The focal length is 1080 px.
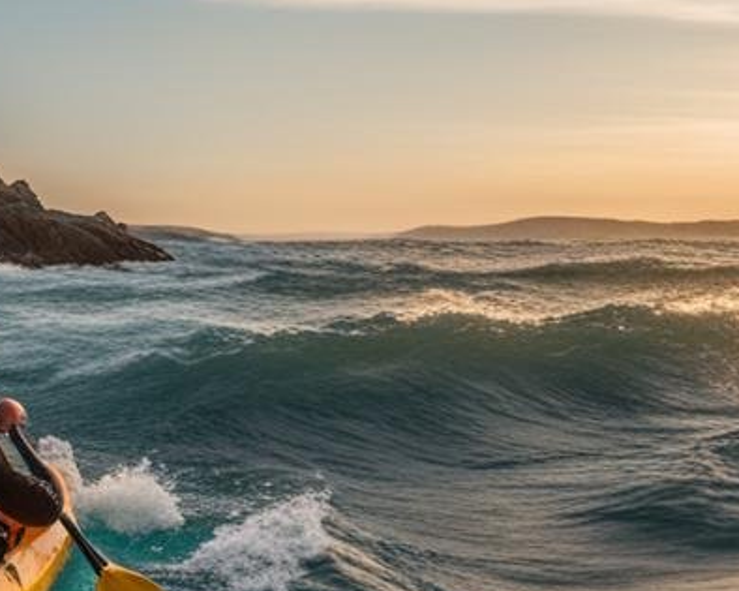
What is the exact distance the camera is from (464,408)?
53.0ft

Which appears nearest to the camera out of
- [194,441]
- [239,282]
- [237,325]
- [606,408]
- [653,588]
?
[653,588]

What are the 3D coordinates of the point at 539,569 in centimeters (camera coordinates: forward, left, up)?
(850, -138, -222)

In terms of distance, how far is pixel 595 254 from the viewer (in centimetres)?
6323

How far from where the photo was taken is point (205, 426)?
47.0 feet

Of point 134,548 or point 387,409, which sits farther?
point 387,409

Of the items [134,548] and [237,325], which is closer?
[134,548]

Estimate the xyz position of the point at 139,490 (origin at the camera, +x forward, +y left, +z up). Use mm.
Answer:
(10176, 2167, -1855)

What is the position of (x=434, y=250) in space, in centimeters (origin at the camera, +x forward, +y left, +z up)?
(7739, -462, 295)

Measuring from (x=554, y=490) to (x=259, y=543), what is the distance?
409 centimetres

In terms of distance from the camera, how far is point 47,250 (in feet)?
159

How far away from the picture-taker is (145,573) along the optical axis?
8216 mm

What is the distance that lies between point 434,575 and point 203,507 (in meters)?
2.93

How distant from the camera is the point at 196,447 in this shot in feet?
43.4

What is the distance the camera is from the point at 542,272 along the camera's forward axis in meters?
40.1

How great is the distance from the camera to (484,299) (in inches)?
1177

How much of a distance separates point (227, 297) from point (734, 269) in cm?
1919

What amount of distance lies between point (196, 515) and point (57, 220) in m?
43.0

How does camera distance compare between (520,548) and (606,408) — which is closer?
(520,548)

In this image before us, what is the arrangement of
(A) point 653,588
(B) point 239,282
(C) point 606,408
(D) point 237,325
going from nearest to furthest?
1. (A) point 653,588
2. (C) point 606,408
3. (D) point 237,325
4. (B) point 239,282

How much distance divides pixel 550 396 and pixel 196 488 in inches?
300

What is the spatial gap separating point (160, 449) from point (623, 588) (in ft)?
22.2

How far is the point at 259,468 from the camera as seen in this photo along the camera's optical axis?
12.4 meters
